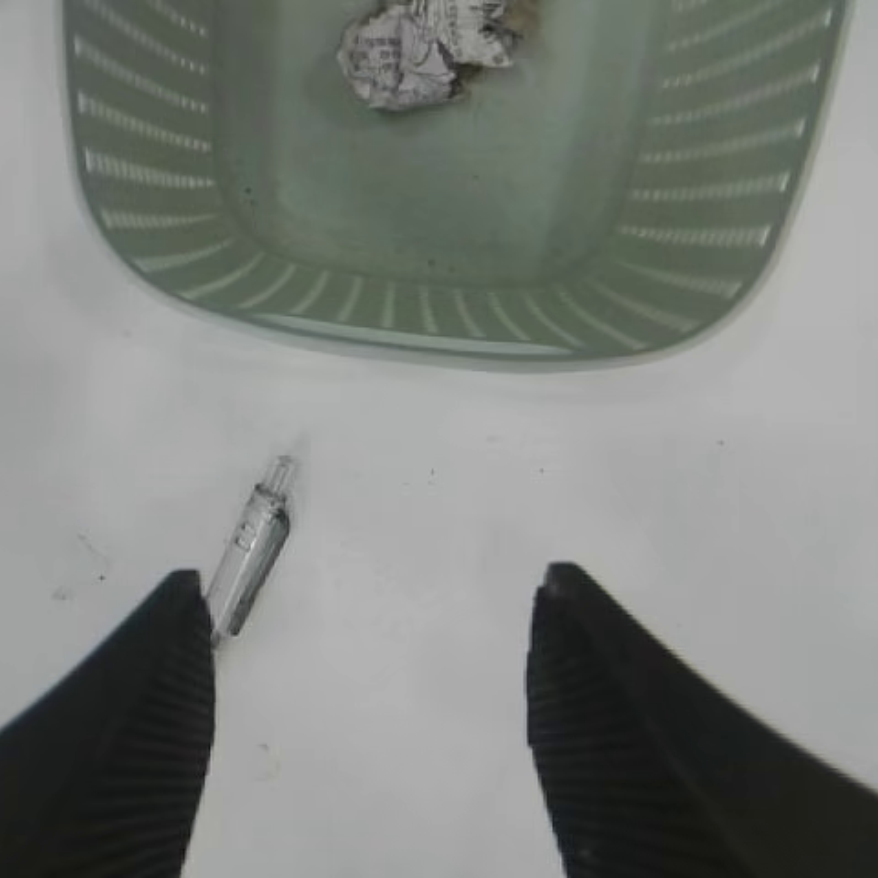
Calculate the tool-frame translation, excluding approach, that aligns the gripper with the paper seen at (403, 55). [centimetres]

right by 1.4 and up by 5.8

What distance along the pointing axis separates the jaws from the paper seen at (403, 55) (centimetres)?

16.2

